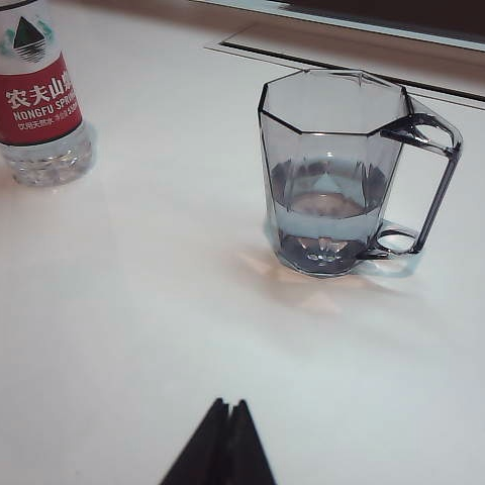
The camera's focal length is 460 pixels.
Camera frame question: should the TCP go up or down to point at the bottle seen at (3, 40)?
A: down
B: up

B

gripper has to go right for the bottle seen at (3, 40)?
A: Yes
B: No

B

